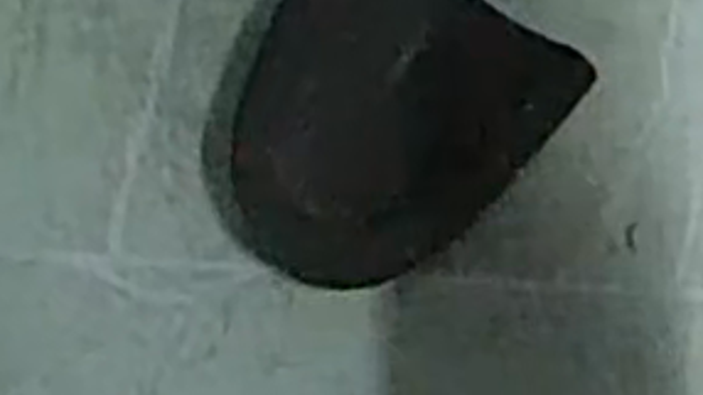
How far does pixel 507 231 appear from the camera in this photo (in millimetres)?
531

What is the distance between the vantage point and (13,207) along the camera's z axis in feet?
1.701

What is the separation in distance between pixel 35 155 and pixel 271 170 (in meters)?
0.078

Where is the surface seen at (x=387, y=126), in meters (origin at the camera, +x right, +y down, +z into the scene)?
(0.012, -0.024, 0.524)

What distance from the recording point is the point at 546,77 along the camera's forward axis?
0.520m

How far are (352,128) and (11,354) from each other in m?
0.134

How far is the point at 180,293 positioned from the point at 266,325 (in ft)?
0.100

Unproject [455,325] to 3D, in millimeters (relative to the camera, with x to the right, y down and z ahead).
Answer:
(35, 43, 532)

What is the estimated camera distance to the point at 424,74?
20.54 inches

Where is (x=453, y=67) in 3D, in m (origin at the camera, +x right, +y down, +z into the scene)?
(0.034, -0.043, 0.521)

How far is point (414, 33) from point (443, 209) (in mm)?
60

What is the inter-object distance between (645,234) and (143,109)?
176 millimetres

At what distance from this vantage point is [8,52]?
520 mm

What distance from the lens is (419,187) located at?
0.526 meters

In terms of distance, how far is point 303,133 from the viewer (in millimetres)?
525

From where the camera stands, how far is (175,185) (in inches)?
20.67

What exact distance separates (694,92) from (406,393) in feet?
0.469

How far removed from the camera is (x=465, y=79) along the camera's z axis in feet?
1.711
